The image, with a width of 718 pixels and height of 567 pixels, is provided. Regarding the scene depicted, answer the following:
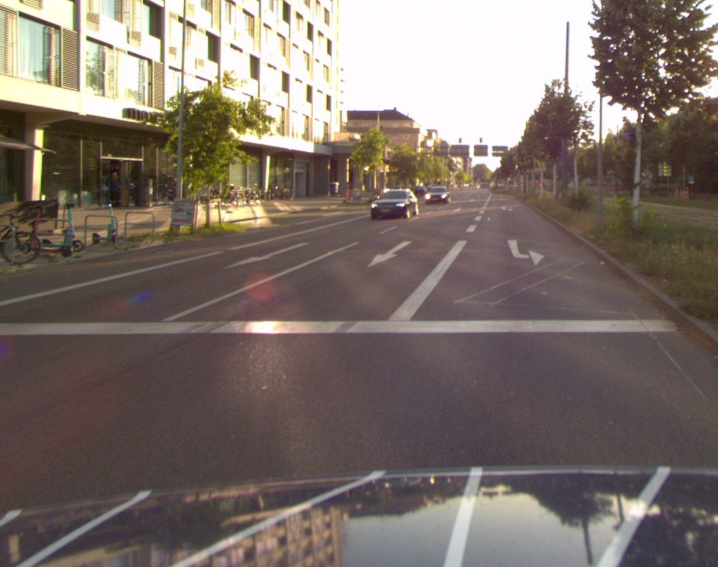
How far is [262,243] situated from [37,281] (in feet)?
21.4

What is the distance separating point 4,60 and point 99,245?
9.39 metres

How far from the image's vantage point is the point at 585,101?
21.1 metres

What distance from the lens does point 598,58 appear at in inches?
481

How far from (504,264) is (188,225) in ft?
39.8

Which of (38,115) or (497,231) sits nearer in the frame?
(497,231)

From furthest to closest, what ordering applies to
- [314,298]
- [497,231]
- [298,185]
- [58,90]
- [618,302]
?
1. [298,185]
2. [58,90]
3. [497,231]
4. [314,298]
5. [618,302]

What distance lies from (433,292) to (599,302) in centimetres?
261

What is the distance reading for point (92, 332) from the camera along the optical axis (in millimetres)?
7868

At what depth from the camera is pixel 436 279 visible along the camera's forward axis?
9.97m

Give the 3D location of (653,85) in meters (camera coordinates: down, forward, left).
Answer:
(-4.41, 10.98, -6.66)

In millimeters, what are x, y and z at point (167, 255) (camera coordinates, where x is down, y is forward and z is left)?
(-859, 15943, 4763)

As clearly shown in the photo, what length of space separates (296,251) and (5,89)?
13150 millimetres

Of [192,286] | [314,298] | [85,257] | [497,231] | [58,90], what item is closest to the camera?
[314,298]

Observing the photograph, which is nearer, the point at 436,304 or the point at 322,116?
the point at 436,304

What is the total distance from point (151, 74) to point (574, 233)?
22.7 m

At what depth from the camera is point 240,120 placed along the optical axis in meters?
20.8

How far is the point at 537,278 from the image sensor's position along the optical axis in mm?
9472

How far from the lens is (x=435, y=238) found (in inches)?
679

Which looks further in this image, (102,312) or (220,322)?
(102,312)

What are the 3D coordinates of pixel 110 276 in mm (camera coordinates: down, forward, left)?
(-255, 12559, 4754)

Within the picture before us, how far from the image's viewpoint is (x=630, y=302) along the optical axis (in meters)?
7.21

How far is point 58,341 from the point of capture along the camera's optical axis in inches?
294
